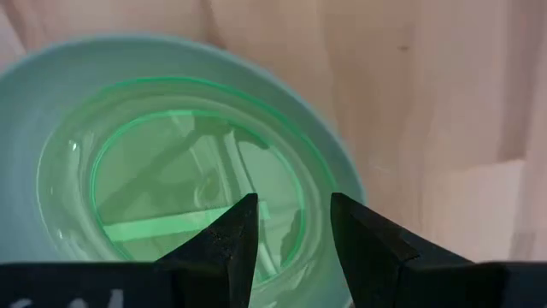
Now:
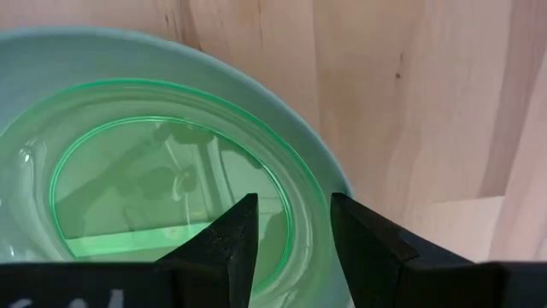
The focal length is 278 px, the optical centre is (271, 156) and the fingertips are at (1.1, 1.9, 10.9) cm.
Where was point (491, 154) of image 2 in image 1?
[505, 117]
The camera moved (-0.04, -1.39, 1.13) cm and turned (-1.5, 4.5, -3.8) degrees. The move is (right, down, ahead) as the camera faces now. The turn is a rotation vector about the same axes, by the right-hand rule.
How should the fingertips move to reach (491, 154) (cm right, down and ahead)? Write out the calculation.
In image 1: (505, 117)
Lens distortion: small
With the camera's turn undone = (505, 117) rotated by (1.5, -4.5, 3.8) degrees = (473, 126)
Disparity in y = 126 - 154 = -28 px
Pixels from centre = 126 - 156 = -30 px
Depth = (focal length · move down - pixels from centre · move ahead) / disparity = (278 · (-1.39) - (-30) · 1.13) / (-28) = (-386.42 - (-33.9)) / (-28) = -352.52 / (-28) = 12.6 cm
Right of the camera = (x - centre x) · depth / focal length = (491 - 271) · 12.6 / 278 = 10.0 cm
Down from the camera = (y - centre y) · depth / focal length = (154 - 156) · 12.6 / 278 = -0.1 cm
From the fingertips = (right, down, depth) - fingertips = (10.0, -0.1, 12.6) - (1.1, 1.9, 10.9) = (8.9, -2.0, 1.7) cm
Would closing now pinch that exact spot? no
